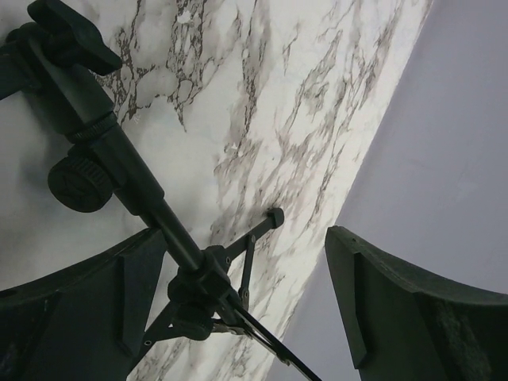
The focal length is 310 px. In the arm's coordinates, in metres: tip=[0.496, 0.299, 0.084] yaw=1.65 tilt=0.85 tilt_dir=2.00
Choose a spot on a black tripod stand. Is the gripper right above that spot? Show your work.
Black tripod stand: pixel (48, 55)
Going straight down, the gripper lands at: (166, 183)
Gap right in the image: about -0.044 m
Gap up in the image: about 0.081 m
Image right, in the arm's axes = (cos(yaw), sin(yaw)) = (cos(1.65), sin(1.65)) = (-0.079, 0.997)
Image up, in the arm's axes = (-sin(yaw), cos(yaw)) = (-0.997, -0.079)
Move = gap right * image right + gap up * image up = -0.044 * (-0.079, 0.997) + 0.081 * (-0.997, -0.079) = (-0.077, -0.050) m
New position = tip + move = (0.496, 0.299) + (-0.077, -0.050) = (0.419, 0.249) m
Distance to move = sqrt((-0.077)^2 + (-0.050)^2) = 0.092 m
Lined up (within 0.02 m)? 0.092 >= 0.02, so no
